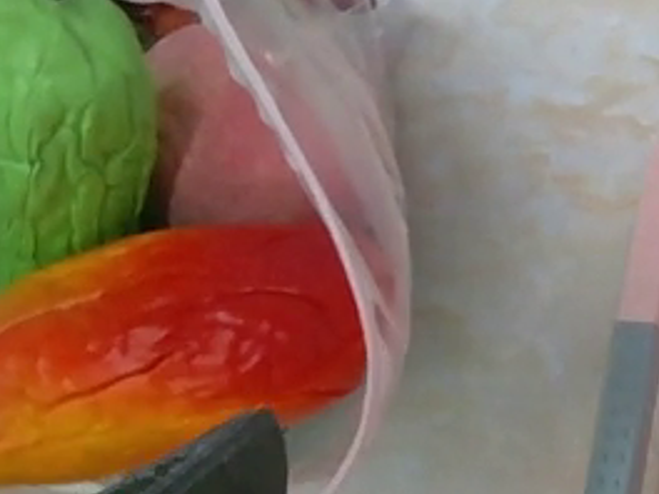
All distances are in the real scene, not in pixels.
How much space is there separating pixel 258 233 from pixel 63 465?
0.217ft

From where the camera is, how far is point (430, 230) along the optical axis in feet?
1.350

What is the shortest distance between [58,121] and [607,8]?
0.789 ft

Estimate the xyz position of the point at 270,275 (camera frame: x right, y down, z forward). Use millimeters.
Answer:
(-12, 7, 258)

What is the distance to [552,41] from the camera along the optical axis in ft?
1.388

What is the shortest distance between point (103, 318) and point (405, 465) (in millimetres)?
154

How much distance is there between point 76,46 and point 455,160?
194 millimetres

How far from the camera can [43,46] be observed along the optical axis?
255 mm

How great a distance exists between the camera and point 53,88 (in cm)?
25.5

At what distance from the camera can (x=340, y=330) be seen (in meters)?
0.257

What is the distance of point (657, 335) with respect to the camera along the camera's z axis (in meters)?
0.266

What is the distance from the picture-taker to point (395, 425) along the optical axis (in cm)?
38.3

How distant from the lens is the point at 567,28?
42.3 centimetres

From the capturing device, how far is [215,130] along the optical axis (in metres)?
0.275

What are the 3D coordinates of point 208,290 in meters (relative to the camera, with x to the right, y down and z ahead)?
(-0.025, 0.010, 0.254)

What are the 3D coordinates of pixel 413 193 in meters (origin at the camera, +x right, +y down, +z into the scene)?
(0.033, -0.021, 0.423)
